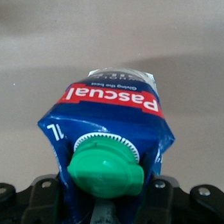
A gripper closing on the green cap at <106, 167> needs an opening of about 3.6 cm.
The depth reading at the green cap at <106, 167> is 11.5 cm.
